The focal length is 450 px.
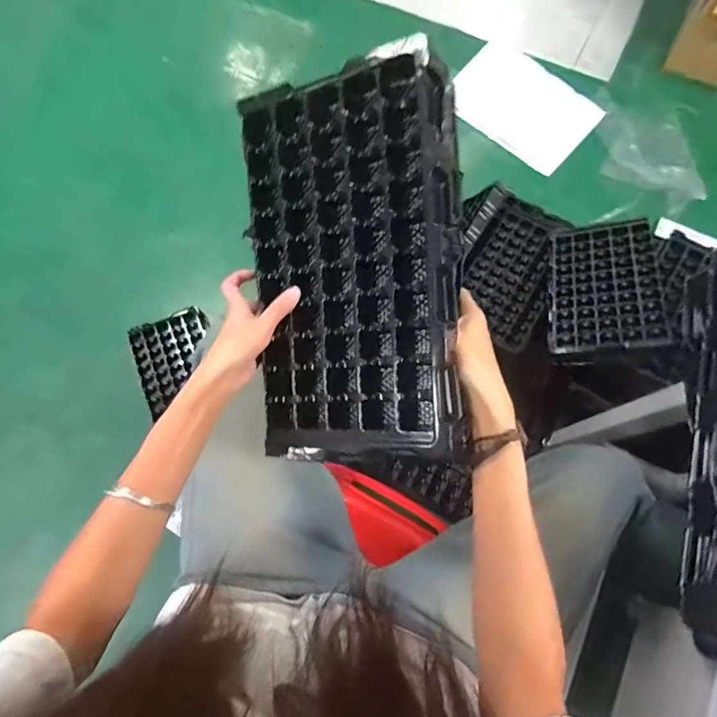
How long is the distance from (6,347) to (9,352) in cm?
1.7

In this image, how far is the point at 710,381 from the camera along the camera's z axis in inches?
15.96

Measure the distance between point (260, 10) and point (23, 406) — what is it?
160.6cm

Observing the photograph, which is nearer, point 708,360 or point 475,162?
point 708,360

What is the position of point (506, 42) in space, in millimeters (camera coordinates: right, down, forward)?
(502, -1076, 1535)

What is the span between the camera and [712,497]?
0.363 meters

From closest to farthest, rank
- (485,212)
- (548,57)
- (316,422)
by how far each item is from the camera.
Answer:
(316,422) → (485,212) → (548,57)

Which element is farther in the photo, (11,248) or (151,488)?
(11,248)

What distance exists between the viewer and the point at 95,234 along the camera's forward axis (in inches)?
61.43

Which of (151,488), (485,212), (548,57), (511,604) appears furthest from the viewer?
(548,57)

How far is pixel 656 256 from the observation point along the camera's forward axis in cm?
93.1

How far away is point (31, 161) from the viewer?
54.70 inches

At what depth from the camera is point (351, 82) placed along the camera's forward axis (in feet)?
1.322

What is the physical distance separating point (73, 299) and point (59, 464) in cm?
57.7

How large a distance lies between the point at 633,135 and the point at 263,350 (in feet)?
5.000

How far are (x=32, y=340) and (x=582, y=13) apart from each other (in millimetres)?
2180

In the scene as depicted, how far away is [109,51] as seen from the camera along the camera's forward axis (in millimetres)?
1426

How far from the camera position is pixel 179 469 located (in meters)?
0.410

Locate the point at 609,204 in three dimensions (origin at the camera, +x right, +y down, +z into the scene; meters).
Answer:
(0.799, -0.491, 1.433)

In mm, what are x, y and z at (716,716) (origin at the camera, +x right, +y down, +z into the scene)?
(291, 292, 363)

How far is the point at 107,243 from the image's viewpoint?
5.228 ft

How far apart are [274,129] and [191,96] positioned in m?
1.501

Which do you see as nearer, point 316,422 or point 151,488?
point 151,488
